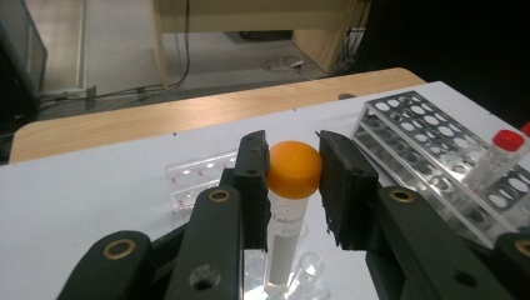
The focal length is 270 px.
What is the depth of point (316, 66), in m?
2.057
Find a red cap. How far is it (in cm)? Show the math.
Pixel: (509, 140)
Opposite edges: (503, 149), (512, 131)
Size in the image = sqrt((512 - 503)**2 + (149 - 131)**2) = 20 px
Actual size ~ 1.8 cm
Distance = focal length * actual size / size in the image = 270 * 1.8 / 20 = 24.3 cm
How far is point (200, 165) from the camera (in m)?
0.256
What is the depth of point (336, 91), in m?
0.559
